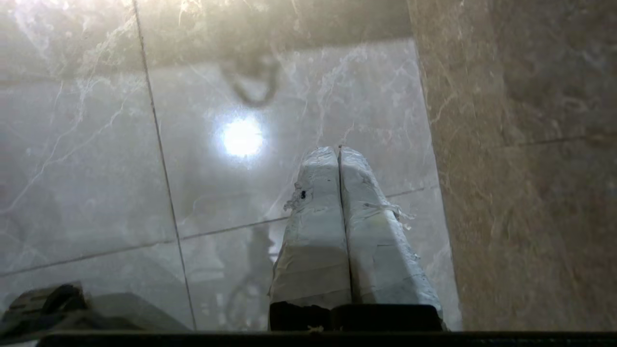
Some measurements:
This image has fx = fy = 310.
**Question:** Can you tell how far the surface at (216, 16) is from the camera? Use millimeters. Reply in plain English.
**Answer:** Measured from the camera, the surface at (216, 16) is 615 millimeters away.

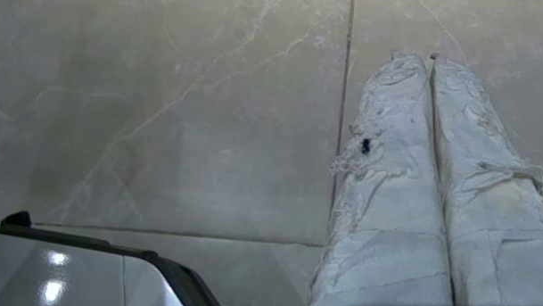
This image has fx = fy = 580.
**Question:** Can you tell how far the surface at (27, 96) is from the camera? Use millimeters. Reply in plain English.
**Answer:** Measured from the camera, the surface at (27, 96) is 815 millimeters away.

